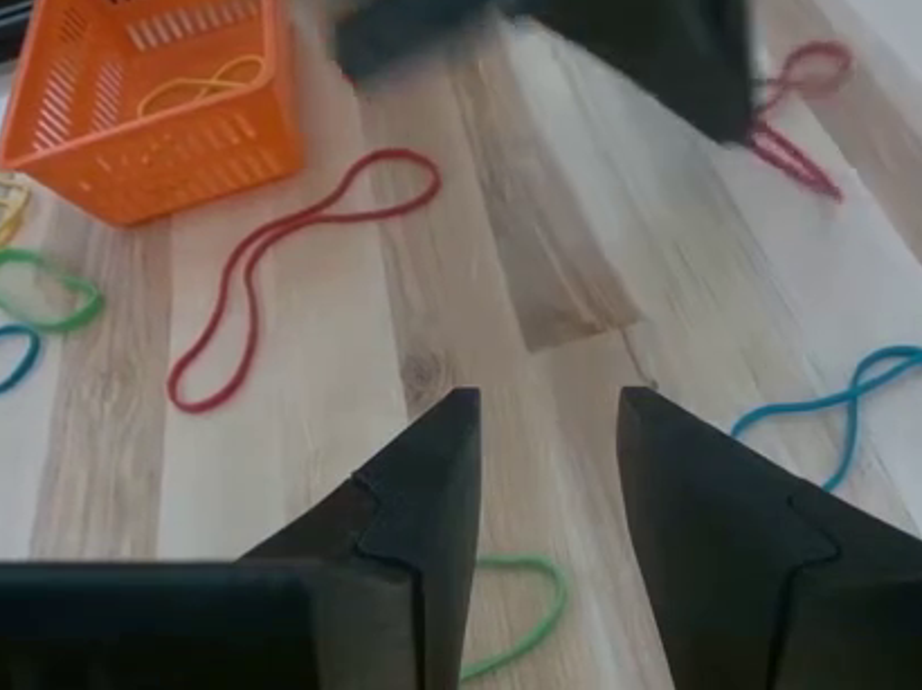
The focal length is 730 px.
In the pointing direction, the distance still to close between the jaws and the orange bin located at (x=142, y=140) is 18 cm.
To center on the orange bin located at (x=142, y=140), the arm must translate left.
